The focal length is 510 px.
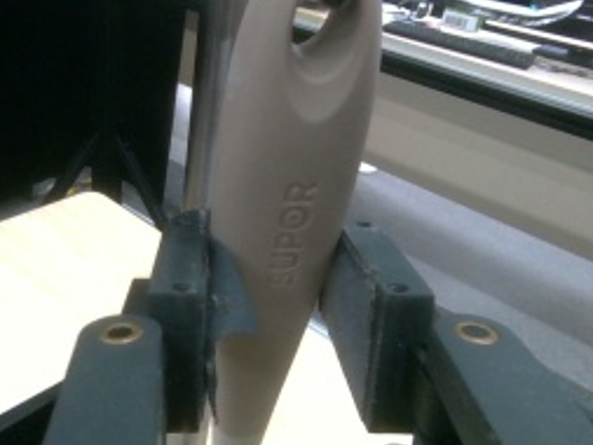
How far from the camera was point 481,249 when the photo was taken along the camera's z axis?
2.01 metres

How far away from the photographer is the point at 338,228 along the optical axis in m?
0.09

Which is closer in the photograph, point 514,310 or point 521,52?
point 521,52

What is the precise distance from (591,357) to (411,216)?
757mm

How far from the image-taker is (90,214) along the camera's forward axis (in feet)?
2.18

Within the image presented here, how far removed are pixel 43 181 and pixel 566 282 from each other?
5.804ft

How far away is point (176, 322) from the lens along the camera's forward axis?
7.2 centimetres

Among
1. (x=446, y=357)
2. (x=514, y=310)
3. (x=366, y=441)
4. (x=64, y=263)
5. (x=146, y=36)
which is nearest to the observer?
(x=446, y=357)

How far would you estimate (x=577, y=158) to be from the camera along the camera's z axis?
4.496ft

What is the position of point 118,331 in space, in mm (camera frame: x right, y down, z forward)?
(-25, 15, 68)

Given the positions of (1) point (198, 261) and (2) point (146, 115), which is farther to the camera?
(2) point (146, 115)

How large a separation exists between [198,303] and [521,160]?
4.937 feet

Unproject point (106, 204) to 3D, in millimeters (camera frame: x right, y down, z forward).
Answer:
(-268, -25, 689)

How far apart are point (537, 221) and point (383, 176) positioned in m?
0.93

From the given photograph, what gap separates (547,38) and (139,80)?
1.28m

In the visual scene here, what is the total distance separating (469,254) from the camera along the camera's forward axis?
1.96m

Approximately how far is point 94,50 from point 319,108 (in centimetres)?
140.7

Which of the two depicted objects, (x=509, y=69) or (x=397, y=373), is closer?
(x=397, y=373)

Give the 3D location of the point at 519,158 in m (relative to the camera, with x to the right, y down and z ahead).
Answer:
(0.578, -0.172, 1.443)

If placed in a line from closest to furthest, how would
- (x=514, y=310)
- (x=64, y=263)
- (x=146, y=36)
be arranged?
(x=64, y=263) → (x=146, y=36) → (x=514, y=310)

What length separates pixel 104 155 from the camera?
147.7cm

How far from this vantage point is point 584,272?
201.7 cm

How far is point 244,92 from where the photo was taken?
0.08 metres
